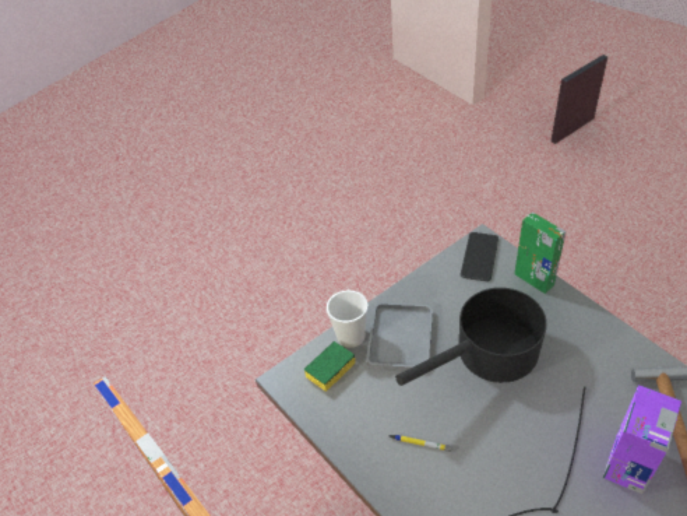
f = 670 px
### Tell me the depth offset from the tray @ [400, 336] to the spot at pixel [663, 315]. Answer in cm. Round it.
112 centimetres.

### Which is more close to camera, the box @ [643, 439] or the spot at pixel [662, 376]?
The box @ [643, 439].

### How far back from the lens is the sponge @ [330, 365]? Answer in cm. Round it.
132 centimetres.

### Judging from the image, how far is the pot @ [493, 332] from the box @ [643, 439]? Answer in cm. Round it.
42 centimetres.

